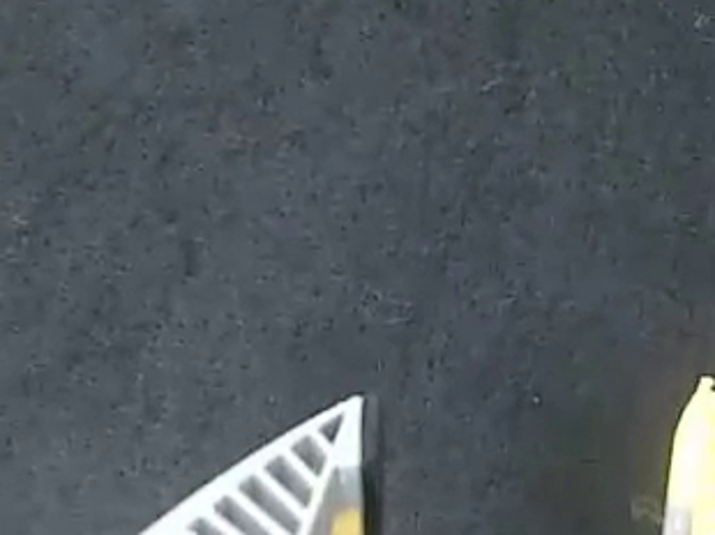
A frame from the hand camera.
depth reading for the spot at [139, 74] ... 20.0 cm.
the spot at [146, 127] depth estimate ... 19.8 cm.
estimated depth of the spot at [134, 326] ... 19.1 cm.
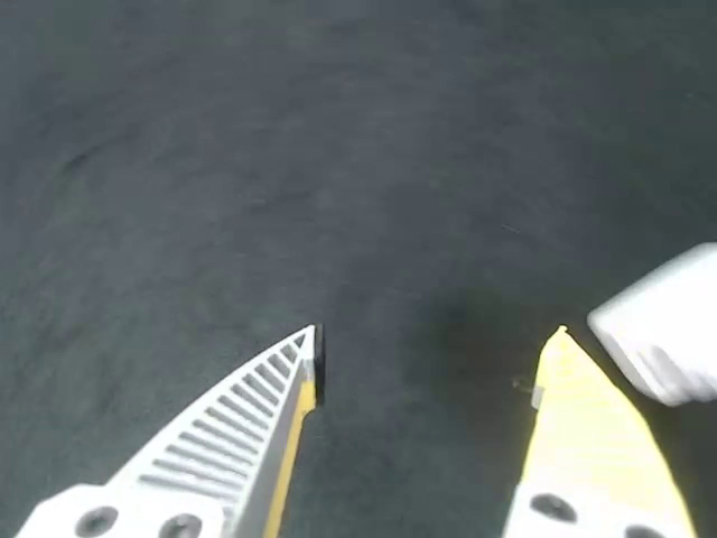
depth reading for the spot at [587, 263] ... 17.6 cm.
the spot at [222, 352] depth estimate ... 18.6 cm.
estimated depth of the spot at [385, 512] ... 18.2 cm.
